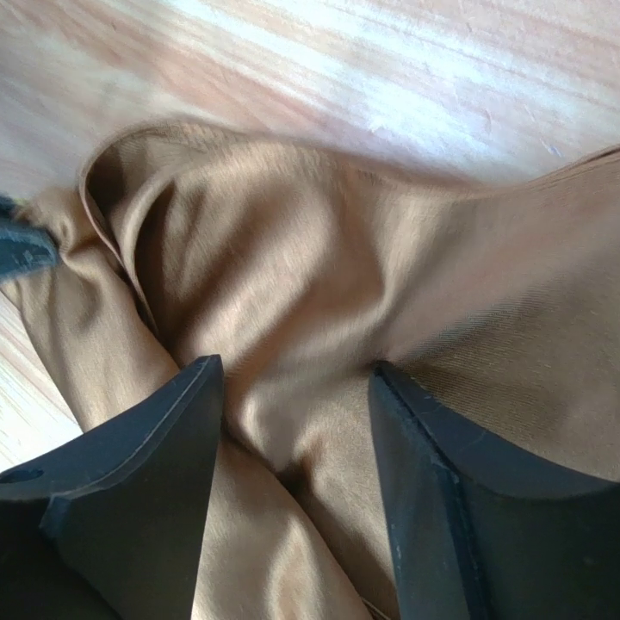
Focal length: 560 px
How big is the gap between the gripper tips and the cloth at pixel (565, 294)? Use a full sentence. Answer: The cloth is located 6.8 cm from the end effector's fingertips.
